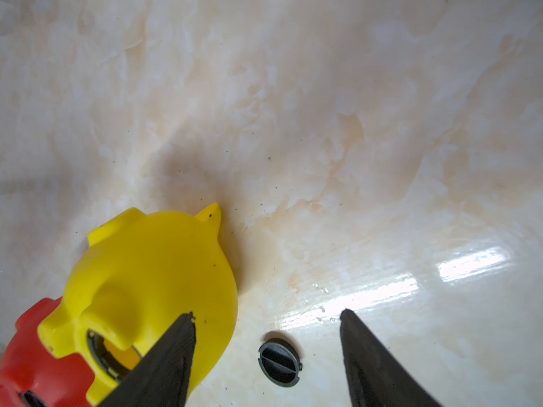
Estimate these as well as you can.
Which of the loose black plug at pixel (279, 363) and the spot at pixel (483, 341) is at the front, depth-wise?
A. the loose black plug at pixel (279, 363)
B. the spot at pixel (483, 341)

B

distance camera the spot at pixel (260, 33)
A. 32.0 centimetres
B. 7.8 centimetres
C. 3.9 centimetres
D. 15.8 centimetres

D

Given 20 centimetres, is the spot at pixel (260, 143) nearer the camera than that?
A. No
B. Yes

B

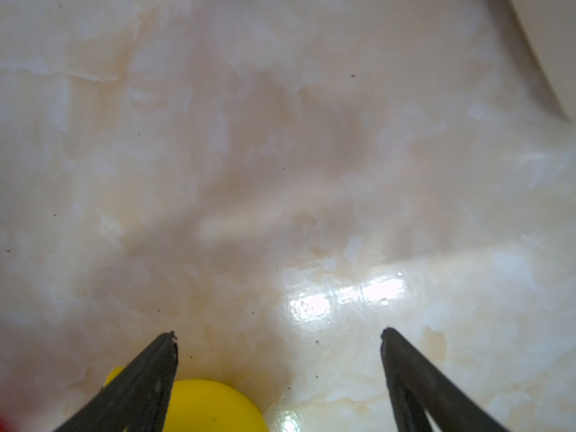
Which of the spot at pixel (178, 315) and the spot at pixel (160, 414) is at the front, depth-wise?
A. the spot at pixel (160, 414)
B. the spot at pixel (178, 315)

A

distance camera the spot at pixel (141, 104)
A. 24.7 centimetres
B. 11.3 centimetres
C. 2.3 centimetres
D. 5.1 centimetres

B

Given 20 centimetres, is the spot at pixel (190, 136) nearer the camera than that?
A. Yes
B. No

A

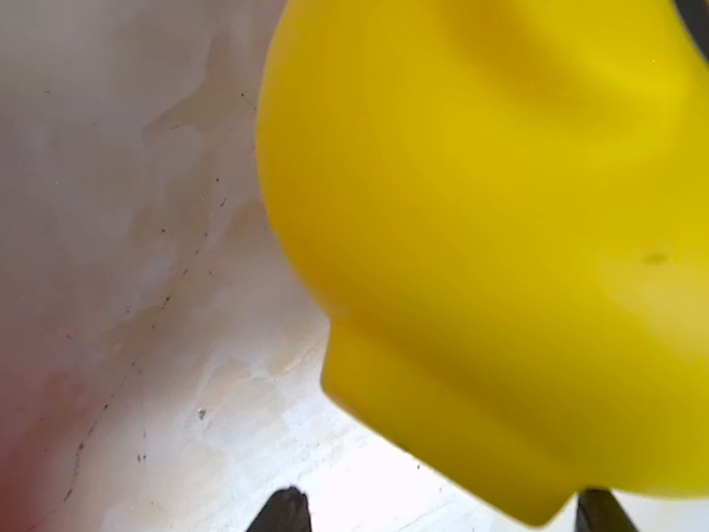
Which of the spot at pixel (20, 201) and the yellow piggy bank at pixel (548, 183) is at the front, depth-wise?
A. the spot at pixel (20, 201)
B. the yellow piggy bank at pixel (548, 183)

B

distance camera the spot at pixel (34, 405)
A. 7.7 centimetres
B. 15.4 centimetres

B

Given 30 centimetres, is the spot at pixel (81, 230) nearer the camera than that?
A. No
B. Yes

B

